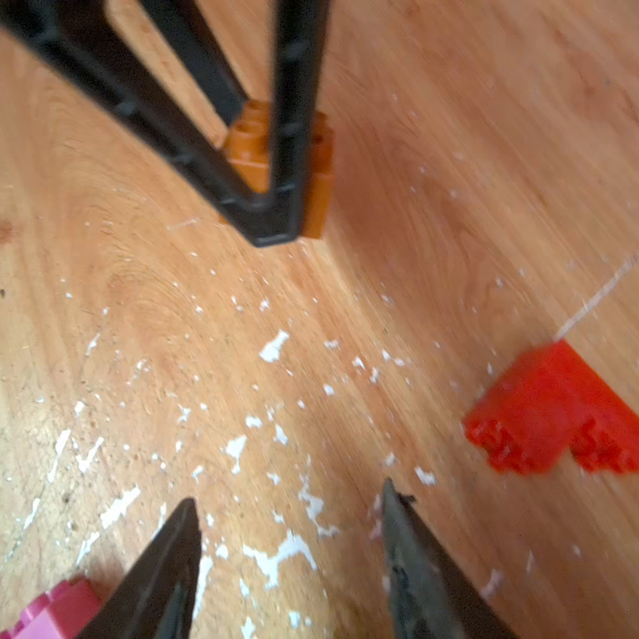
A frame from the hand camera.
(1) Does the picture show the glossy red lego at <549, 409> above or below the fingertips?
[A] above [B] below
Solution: [A] above
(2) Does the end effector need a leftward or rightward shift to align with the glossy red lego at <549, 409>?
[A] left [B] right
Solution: [B] right
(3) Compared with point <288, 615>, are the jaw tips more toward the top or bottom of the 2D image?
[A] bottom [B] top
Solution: [B] top
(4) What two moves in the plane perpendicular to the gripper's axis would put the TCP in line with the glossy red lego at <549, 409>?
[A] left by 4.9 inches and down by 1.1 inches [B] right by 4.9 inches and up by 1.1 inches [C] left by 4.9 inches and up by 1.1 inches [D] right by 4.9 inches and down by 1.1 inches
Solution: [D] right by 4.9 inches and down by 1.1 inches
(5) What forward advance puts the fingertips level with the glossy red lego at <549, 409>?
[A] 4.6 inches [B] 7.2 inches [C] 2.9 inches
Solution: [C] 2.9 inches
